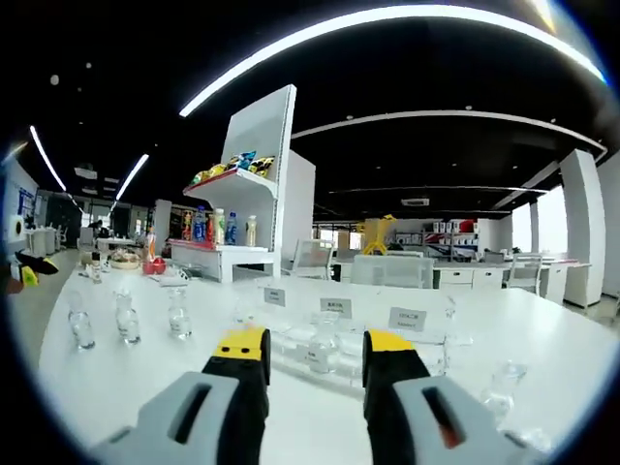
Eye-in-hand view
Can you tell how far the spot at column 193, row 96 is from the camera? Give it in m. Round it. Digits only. 1.7
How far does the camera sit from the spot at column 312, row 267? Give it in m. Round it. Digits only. 2.1
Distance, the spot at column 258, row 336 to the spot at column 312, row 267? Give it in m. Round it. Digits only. 2.0
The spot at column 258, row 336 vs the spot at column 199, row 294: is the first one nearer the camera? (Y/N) Y
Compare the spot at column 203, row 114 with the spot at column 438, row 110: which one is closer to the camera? spot at column 438, row 110
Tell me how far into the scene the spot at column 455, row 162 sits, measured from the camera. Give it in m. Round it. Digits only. 3.2
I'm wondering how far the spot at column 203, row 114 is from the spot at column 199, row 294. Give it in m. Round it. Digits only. 3.0
